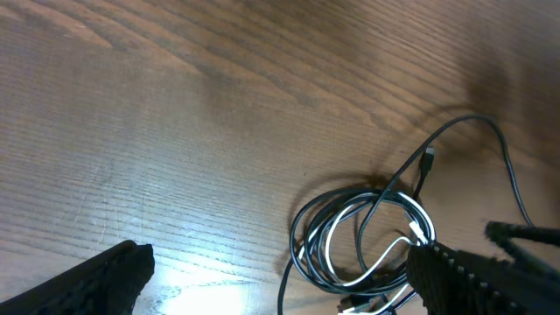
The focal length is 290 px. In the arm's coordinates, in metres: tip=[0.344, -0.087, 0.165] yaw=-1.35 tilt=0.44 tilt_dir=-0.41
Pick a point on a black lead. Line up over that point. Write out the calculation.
Black lead: at (473, 117)
Spot straight below the gripper: (229, 174)
Error right in the image ~ 0.272 m
Error up in the image ~ 0.058 m
Image right, in the arm's axes = (cos(yaw), sin(yaw)) = (cos(-1.35), sin(-1.35)) = (0.219, -0.976)
Image up, in the arm's axes = (-sin(yaw), cos(yaw)) = (0.976, 0.219)
Move = error right * image right + error up * image up = 0.272 * (0.219, -0.976) + 0.058 * (0.976, 0.219) = (0.116, -0.253) m
New position = tip + move = (0.344, -0.087) + (0.116, -0.253) = (0.460, -0.340) m
Distance to move = sqrt(0.116**2 + (-0.253)**2) = 0.278 m
Lined up to begin with (within 0.02 m)? 0.278 >= 0.02, so no
